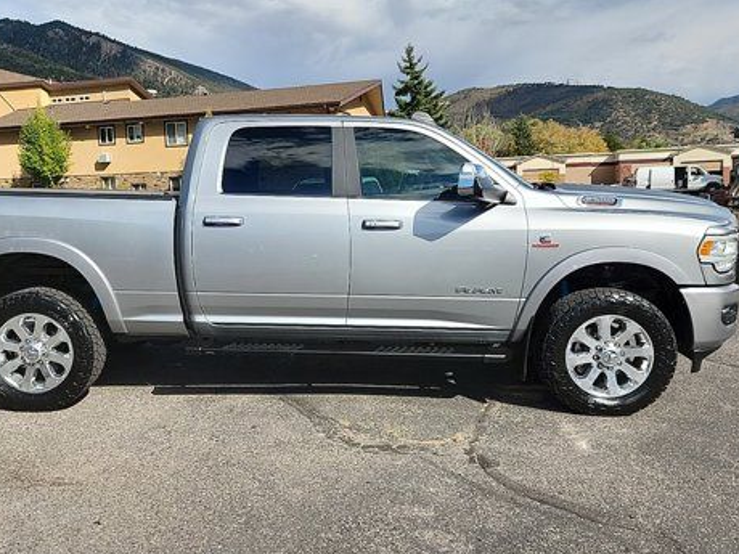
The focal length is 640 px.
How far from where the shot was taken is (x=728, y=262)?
434cm

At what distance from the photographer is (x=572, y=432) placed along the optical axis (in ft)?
13.5

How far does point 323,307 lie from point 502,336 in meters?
1.21

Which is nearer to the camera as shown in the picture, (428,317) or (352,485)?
(352,485)

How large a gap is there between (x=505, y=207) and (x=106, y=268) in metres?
2.69

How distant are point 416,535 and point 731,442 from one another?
89.5 inches

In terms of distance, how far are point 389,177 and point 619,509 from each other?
2.40 metres

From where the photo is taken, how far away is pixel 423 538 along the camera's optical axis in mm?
2887

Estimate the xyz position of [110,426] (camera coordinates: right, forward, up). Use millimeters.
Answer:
(-1696, 4052, -977)

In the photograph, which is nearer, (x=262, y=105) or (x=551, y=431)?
(x=551, y=431)

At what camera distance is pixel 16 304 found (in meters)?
4.17

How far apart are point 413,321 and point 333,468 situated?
120 cm

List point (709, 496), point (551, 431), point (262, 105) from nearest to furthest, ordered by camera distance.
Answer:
point (709, 496) → point (551, 431) → point (262, 105)

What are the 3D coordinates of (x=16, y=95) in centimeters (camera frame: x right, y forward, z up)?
(-2601, 4528, 1341)

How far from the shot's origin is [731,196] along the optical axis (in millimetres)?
11155

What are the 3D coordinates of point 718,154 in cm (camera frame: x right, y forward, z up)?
(2575, 4981, 905)

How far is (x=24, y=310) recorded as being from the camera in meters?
4.17

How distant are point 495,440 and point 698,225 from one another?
1914mm

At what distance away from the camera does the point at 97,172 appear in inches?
1498

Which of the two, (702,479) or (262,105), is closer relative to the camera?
(702,479)

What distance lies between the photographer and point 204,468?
3498mm

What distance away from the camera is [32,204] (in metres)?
4.21

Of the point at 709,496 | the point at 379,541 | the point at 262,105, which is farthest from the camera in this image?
the point at 262,105
